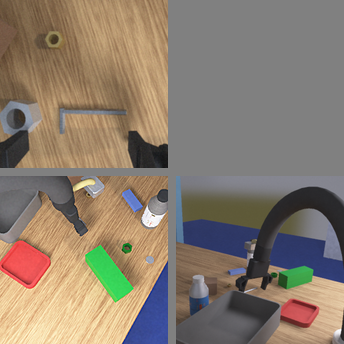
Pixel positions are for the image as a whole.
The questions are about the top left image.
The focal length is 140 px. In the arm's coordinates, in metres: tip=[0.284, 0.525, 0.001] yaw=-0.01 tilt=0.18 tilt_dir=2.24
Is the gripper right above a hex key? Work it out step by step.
Hex key: pixel (86, 112)
Where the gripper would land: (82, 135)
Gap right in the picture ≈ 0.006 m
Gap up in the picture ≈ 0.025 m
Picture right, in the arm's axes = (cos(yaw), sin(yaw)) = (cos(-0.01), sin(-0.01)) = (1.000, -0.010)
Picture up, in the arm's axes = (-sin(yaw), cos(yaw)) = (0.010, 1.000)
Move = gap right × picture right + gap up × picture up = 0.006 × (1.000, -0.010) + 0.025 × (0.010, 1.000) = (0.006, 0.025) m
New position = tip + move = (0.284, 0.525) + (0.006, 0.025) = (0.290, 0.550) m
Distance to move = √(0.006² + 0.025²) = 0.026 m
Lined up (within 0.02 m)? 0.026 ≥ 0.02, so no
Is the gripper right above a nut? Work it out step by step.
Nut: pixel (13, 119)
Where the gripper would land: (82, 135)
Gap right in the picture ≈ -0.071 m
Gap up in the picture ≈ 0.015 m
Picture right, in the arm's axes = (cos(yaw), sin(yaw)) = (cos(-0.01), sin(-0.01)) = (1.000, -0.010)
Picture up, in the arm's axes = (-sin(yaw), cos(yaw)) = (0.010, 1.000)
Move = gap right × picture right + gap up × picture up = -0.071 × (1.000, -0.010) + 0.015 × (0.010, 1.000) = (-0.071, 0.016) m
New position = tip + move = (0.284, 0.525) + (-0.071, 0.016) = (0.213, 0.541) m
Distance to move = √((-0.071)² + 0.016²) = 0.073 m
Lined up (within 0.02 m)? 0.073 ≥ 0.02, so no
